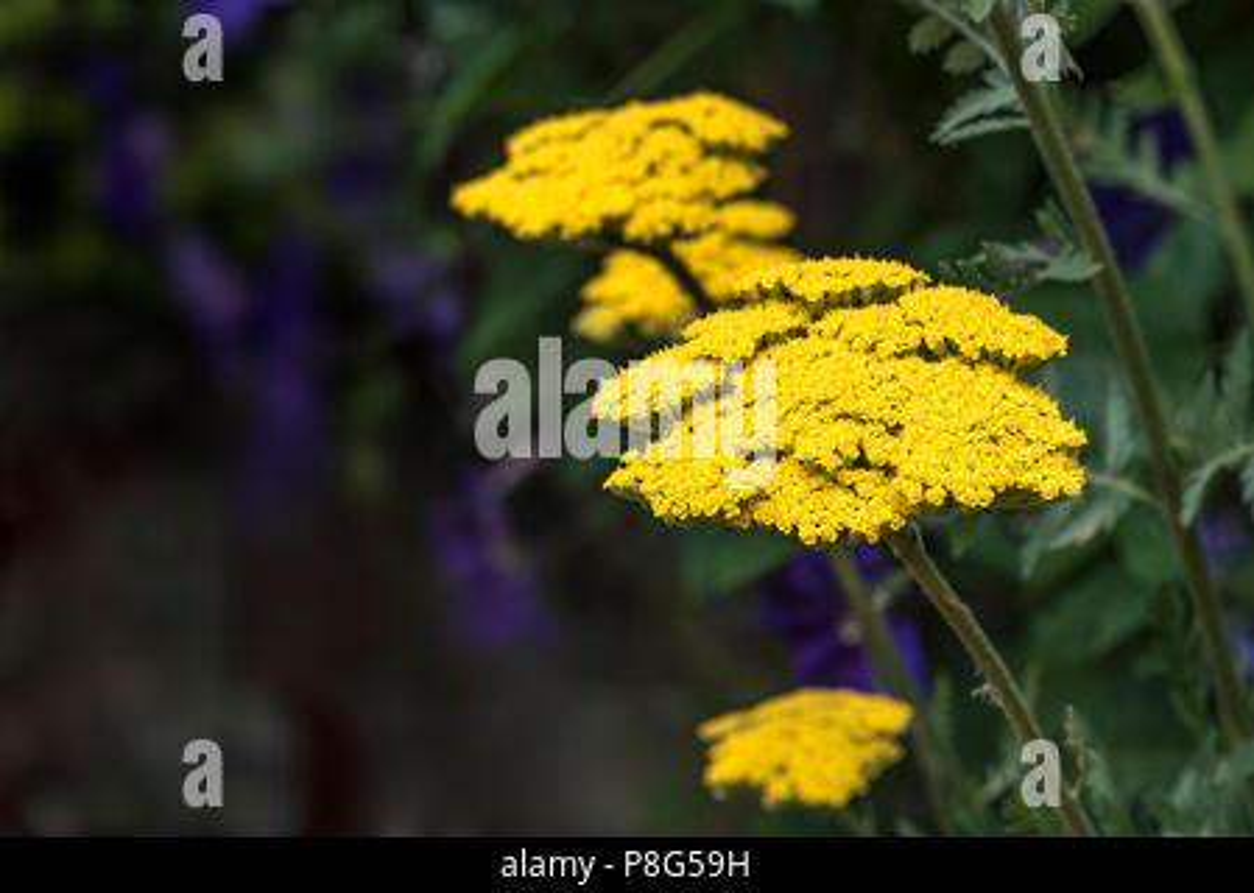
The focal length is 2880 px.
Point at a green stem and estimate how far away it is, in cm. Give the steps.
Pixel: (984, 659)
Endpoints: (903, 534), (1093, 835)
Size in pixels = sqrt((1093 - 903)**2 + (835 - 534)**2) = 356 px
Physical size ~ 7.5 cm
Distance = focal length * physical size / size in pixels = 2880 * 7.5 / 356 = 60.7 cm
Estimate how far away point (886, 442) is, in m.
0.57
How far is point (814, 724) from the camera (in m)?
0.69
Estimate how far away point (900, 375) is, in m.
0.58
